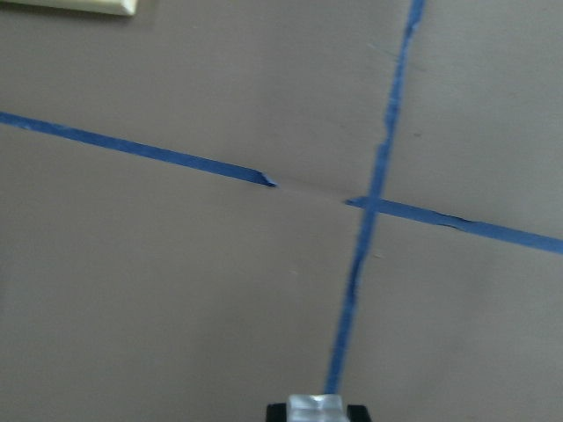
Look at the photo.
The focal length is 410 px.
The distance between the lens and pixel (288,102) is 32 cm.
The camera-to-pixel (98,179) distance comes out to 33 cm.
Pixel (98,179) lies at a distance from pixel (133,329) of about 12 cm.
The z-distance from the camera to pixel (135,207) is 33 cm.
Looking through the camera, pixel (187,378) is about 31 cm away.
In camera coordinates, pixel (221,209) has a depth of 32 cm.
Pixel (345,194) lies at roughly 30 cm from the camera.
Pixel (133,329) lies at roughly 32 cm from the camera.
